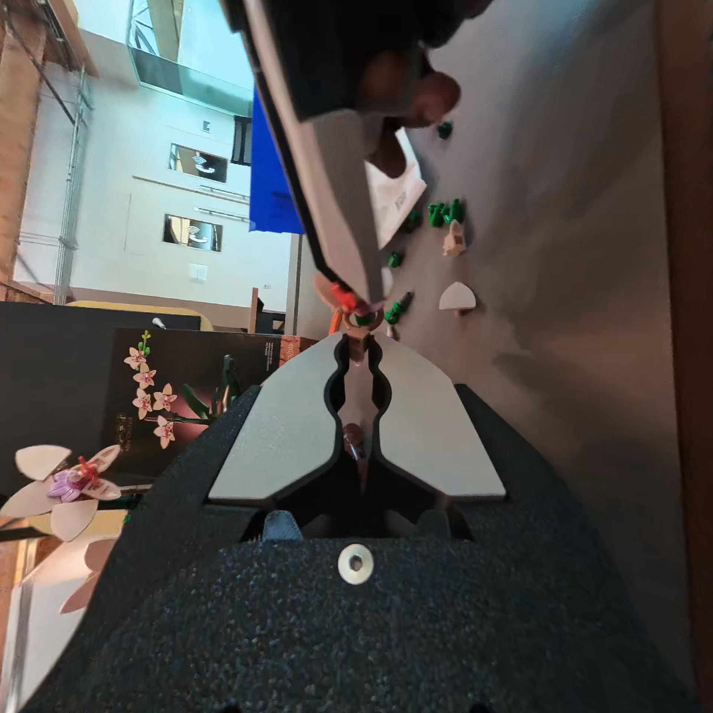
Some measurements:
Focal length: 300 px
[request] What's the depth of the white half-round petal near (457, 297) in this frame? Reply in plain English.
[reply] Maybe 0.5 feet.
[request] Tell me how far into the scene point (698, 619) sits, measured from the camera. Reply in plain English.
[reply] I'd say 0.2 feet.
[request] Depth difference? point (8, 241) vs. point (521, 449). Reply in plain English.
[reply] Close to 10.5 feet.
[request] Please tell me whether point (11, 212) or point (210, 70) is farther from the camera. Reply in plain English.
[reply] That's point (210, 70).
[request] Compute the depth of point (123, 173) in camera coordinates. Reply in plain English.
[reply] That's 13.8 feet.
